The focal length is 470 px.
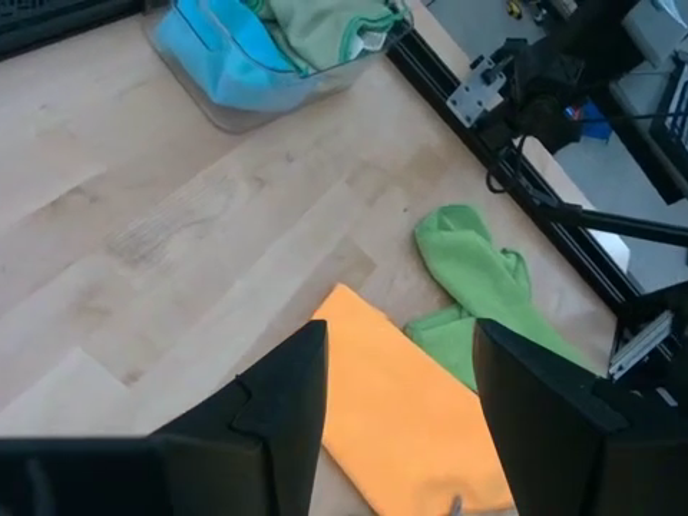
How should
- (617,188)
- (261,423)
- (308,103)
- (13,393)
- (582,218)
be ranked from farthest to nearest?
1. (617,188)
2. (582,218)
3. (308,103)
4. (13,393)
5. (261,423)

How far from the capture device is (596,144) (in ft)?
8.867

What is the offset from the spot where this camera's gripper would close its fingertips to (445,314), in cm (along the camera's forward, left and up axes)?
(40.9, -10.0, -4.4)

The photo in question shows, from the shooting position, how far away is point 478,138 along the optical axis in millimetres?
663

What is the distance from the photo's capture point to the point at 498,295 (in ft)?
1.814

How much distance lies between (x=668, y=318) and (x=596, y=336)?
102mm

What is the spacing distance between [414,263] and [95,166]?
33.1cm

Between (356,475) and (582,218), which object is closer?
(356,475)

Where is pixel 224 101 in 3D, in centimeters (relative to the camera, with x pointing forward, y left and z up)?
(45.4, 11.5, 15.2)

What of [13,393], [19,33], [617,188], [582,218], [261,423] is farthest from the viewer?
[617,188]

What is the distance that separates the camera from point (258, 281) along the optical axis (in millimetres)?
421

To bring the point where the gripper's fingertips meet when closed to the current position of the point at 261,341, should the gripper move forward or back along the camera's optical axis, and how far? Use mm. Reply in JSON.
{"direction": "forward", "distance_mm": 293}

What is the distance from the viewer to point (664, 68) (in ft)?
3.565

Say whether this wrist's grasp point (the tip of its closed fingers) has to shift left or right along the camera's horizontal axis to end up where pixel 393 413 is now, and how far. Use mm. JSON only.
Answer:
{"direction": "right", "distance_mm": 32}

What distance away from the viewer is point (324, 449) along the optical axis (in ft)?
1.275

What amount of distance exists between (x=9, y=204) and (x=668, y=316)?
79.3 centimetres

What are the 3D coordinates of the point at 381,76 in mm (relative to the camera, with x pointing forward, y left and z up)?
(624, -52, 244)

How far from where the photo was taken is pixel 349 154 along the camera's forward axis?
0.541 metres

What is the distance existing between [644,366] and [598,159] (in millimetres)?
2257

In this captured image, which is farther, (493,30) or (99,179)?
(493,30)

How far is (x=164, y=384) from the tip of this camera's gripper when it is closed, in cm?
29.1

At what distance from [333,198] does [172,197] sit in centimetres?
16.7

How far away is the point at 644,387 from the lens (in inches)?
30.01

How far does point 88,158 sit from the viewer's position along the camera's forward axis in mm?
382

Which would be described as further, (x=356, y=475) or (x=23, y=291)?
(x=356, y=475)

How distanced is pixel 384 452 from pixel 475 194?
1.247 ft

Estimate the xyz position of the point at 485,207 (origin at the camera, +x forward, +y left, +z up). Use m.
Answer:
(0.642, -0.198, 0.071)
